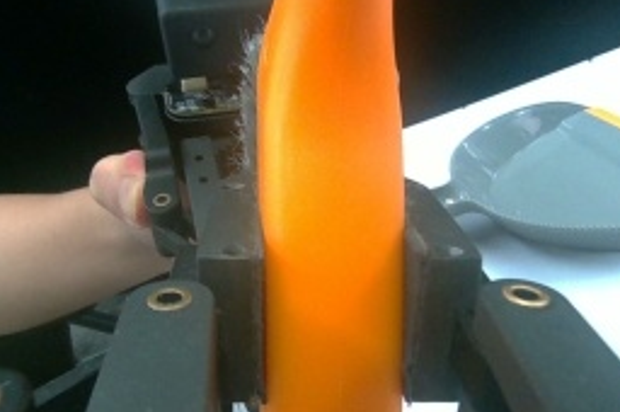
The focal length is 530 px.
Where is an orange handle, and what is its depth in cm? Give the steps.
Position in the image: (330, 153)
Edge pixels: (263, 223), (403, 222)
Size in the image = √((403 − 263)² + (223 − 222)²) = 140 px
Actual size ≈ 2.2 cm
Distance from the camera = focal length × actual size ÷ size in the image = 530 × 2.2 ÷ 140 = 8.3 cm
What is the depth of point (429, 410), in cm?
26.2
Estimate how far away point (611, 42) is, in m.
1.102
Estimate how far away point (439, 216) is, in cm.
8.8
